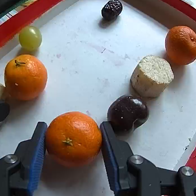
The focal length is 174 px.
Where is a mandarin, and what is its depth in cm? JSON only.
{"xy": [73, 138], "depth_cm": 9.5}
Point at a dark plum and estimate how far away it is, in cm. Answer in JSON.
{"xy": [127, 112], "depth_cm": 11.0}
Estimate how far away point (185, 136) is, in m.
0.117
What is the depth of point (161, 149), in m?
0.116
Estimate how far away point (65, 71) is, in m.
0.154
